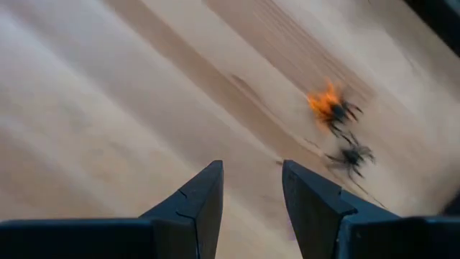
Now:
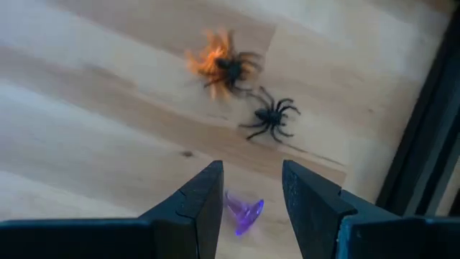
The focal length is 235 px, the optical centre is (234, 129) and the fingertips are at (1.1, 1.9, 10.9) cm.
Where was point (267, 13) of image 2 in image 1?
[376, 81]
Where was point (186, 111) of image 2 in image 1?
[290, 130]
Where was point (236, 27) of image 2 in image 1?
[350, 85]
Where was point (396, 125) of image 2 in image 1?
[442, 195]
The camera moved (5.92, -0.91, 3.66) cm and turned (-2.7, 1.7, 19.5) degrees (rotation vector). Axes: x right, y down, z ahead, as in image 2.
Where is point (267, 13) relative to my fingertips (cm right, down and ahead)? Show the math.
In image 1: (376, 81)
Lens distortion: small
Corrected for the turn = (376, 81) rotated by (2.7, -1.7, -19.5) degrees = (343, 27)
Shift in x = 343 − 267 = 76 px
Pixels from centre = 343 − 234 = 109 px
Depth = (focal length × move right − pixels from centre × move ahead) ÷ shift = (235 × 5.92 − 109 × 3.66) ÷ 76 = (1391.2 − 398.94) ÷ 76 = 992.26 ÷ 76 = 13.1 cm
Right of the camera = (x − centre x) × depth ÷ focal length = (267 − 234) × 13.1 ÷ 235 = 1.8 cm
Down from the camera = (y − centre y) × depth ÷ focal length = (13 − 129) × 13.1 ÷ 235 = -6.5 cm
Offset = (right, down, depth) − fingertips = (1.8, -6.5, 13.1) − (1.1, 1.9, 10.9) = (0.7, -8.4, 2.2) cm
Between the fingers? no
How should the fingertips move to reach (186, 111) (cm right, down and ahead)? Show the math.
In image 1: (290, 130)
Lens distortion: small
Corrected for the turn = (290, 130) rotated by (2.7, -1.7, -19.5) degrees = (278, 102)
Shift in x = 278 − 186 = 92 px
Pixels from centre = 278 − 234 = 44 px
Depth = (focal length × move right − pixels from centre × move ahead) ÷ shift = (235 × 5.92 − 44 × 3.66) ÷ 92 = (1391.2 − 161.04) ÷ 92 = 1230.16 ÷ 92 = 13.4 cm
Right of the camera = (x − centre x) × depth ÷ focal length = (186 − 234) × 13.4 ÷ 235 = -2.7 cm
Down from the camera = (y − centre y) × depth ÷ focal length = (111 − 129) × 13.4 ÷ 235 = -1.0 cm
Offset = (right, down, depth) − fingertips = (-2.7, -1.0, 13.4) − (1.1, 1.9, 10.9) = (-3.8, -2.9, 2.5) cm
Between the fingers? no
